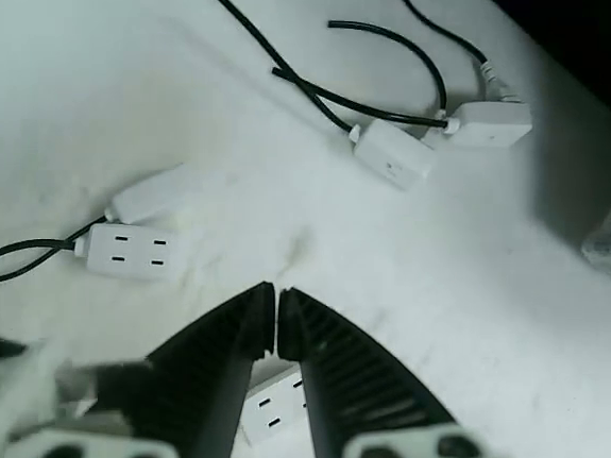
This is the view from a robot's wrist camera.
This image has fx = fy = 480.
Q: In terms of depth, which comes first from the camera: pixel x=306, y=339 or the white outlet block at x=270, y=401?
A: pixel x=306, y=339
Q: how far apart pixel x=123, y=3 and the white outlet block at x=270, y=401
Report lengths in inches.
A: 10.9 in
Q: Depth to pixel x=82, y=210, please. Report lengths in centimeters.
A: 29.3 cm
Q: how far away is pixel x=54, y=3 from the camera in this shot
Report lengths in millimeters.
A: 322 mm
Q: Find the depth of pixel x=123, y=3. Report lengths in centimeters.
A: 32.7 cm
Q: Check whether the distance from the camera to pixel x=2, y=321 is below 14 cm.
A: no
